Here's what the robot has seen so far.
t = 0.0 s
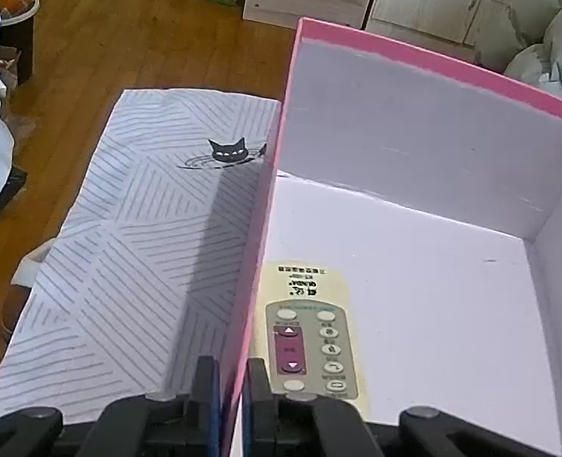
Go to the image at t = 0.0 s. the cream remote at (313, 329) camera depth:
259 mm
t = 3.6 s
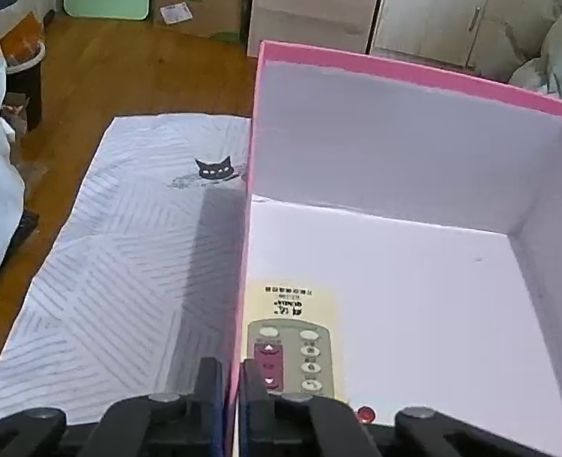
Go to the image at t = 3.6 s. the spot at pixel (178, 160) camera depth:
372 mm
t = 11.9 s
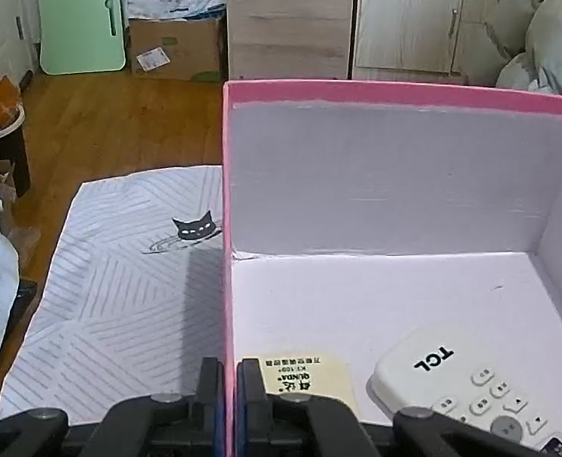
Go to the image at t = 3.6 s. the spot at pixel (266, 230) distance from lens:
337 mm
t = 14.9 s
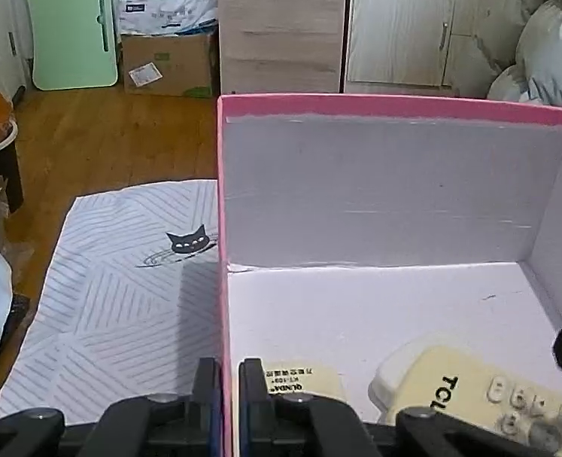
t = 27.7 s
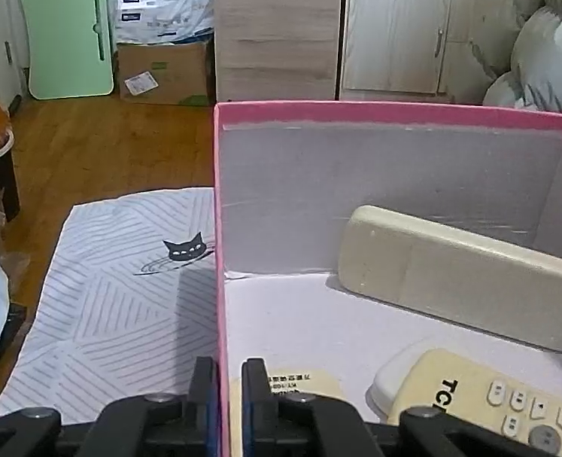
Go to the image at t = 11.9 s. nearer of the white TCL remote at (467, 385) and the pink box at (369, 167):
the white TCL remote
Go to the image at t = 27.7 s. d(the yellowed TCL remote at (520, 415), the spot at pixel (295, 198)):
157 mm
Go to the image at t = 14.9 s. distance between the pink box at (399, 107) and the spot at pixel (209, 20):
1879 mm
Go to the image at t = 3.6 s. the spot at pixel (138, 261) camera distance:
303 mm
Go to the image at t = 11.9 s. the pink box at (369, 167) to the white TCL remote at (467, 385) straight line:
120 mm
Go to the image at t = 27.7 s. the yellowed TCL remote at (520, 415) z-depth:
215 mm
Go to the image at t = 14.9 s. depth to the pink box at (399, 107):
270 mm
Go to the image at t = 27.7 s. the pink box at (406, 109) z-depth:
271 mm
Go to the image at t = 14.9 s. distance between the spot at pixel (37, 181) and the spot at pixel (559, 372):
1697 mm
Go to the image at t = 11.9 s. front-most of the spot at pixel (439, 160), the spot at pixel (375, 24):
the spot at pixel (439, 160)
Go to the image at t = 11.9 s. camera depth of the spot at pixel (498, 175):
294 mm
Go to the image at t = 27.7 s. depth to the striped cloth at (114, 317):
294 mm
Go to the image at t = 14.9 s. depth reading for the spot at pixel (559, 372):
271 mm
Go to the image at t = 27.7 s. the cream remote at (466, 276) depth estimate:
282 mm
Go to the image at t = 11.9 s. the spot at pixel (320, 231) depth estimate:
313 mm
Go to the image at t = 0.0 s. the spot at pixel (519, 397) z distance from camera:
280 mm
